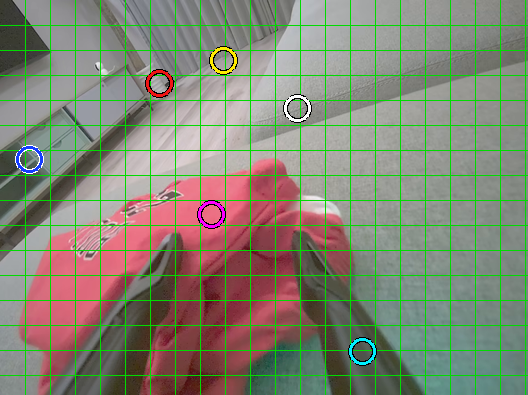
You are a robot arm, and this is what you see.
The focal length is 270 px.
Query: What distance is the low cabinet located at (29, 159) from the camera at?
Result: 1.669 m
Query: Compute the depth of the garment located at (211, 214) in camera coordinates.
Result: 0.120 m
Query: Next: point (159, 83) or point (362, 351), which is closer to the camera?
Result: point (362, 351)
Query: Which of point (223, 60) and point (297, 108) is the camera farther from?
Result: point (223, 60)
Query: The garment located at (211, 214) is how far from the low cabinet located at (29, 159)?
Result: 2.215 m
